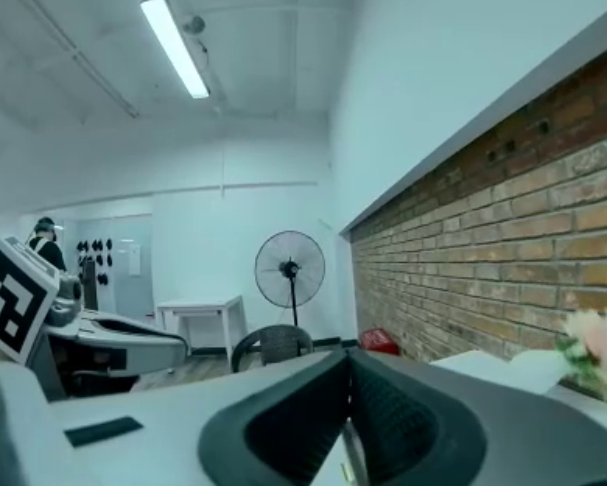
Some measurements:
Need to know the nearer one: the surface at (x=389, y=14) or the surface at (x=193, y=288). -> surface at (x=389, y=14)
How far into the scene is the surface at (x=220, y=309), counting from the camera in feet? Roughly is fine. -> 8
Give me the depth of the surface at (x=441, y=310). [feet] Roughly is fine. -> 3
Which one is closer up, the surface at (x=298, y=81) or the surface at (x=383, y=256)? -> surface at (x=383, y=256)
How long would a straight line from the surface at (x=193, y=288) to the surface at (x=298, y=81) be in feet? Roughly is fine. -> 9
